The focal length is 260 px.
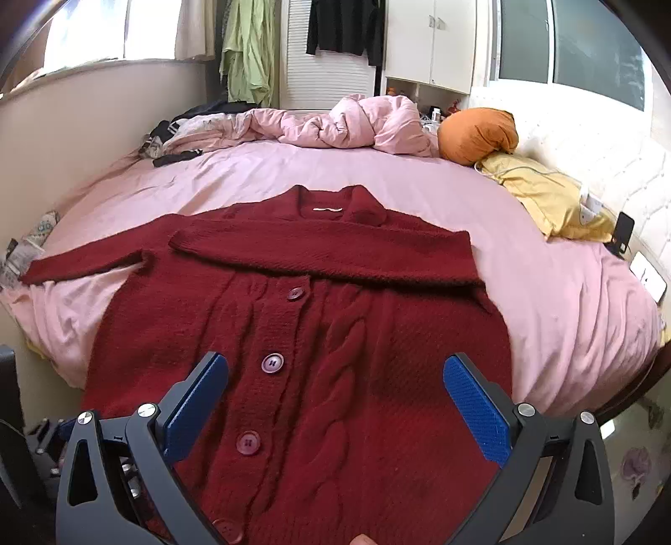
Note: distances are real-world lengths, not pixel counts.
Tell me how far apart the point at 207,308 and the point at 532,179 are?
3.048ft

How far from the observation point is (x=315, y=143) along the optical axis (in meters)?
0.926

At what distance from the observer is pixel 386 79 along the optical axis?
4.458ft

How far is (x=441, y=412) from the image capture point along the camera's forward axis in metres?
0.203

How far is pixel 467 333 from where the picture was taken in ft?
0.867

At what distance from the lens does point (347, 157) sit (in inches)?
32.77

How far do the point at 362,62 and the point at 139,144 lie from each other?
4.835 feet

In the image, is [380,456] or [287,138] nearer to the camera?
[380,456]

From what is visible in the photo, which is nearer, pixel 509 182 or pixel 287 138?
pixel 509 182

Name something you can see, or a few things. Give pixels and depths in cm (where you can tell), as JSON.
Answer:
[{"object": "wall", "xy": [84, 126]}, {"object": "yellow cloth", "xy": [545, 197], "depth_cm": 54.1}, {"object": "orange cushion", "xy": [478, 134], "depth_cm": 75.2}, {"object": "phone", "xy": [623, 235]}, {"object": "crumpled pink duvet", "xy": [336, 126], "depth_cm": 90.2}, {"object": "chest", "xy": [327, 252], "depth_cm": 36.2}]

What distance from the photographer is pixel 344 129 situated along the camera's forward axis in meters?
0.900

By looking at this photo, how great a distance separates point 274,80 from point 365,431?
191.2cm

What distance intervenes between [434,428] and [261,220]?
0.401m

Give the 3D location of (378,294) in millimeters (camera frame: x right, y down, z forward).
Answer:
(54, 16, 312)

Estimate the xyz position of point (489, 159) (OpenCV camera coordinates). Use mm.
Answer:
(620, -486, 811)

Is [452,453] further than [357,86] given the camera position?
No

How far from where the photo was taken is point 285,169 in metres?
0.712

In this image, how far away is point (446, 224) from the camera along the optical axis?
48.2 cm
